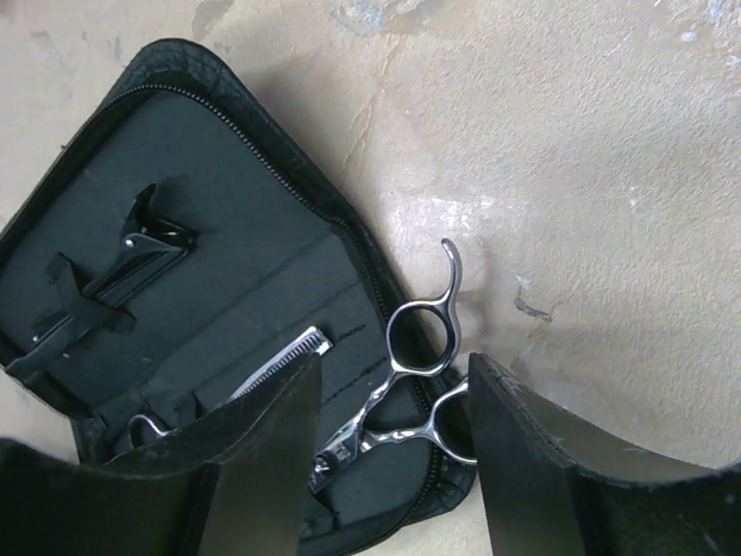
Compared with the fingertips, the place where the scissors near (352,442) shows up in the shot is lower.
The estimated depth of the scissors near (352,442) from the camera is 19 cm.
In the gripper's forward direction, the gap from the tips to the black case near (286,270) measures 6 cm.
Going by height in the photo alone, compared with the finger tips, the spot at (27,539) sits lower.
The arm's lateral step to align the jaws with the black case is 4 cm to the left.
